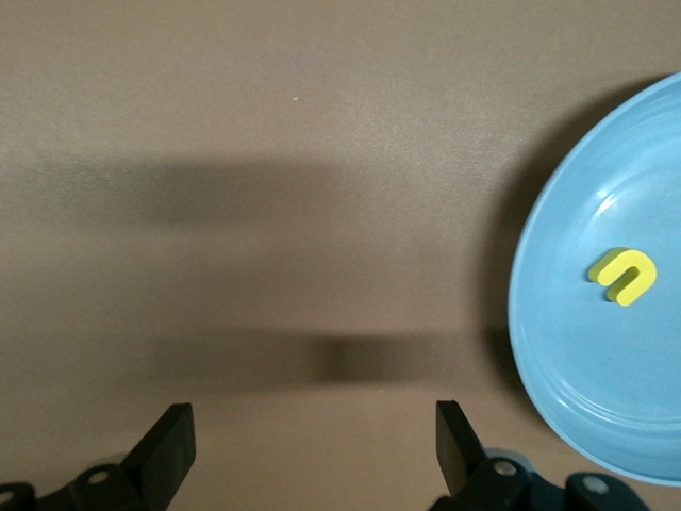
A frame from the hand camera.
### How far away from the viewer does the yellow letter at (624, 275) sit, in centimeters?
~19.7 cm.

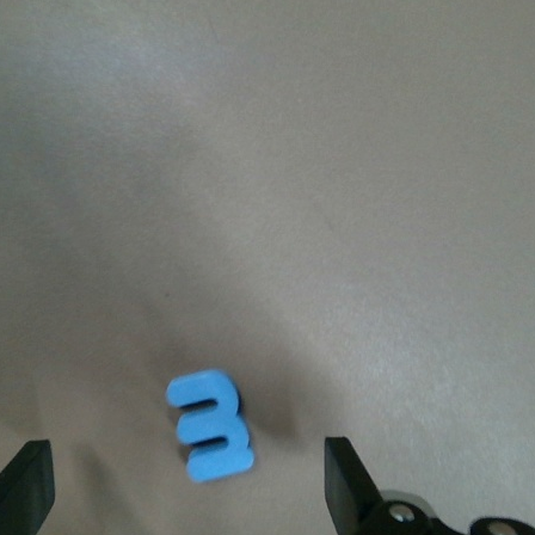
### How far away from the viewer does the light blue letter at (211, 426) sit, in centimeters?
~16.3 cm.

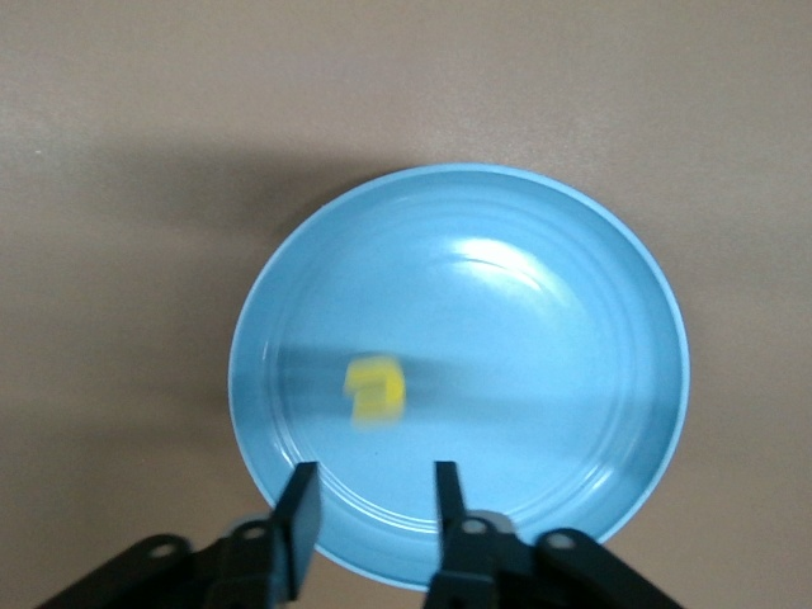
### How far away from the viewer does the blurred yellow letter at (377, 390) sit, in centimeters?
~22.2 cm.

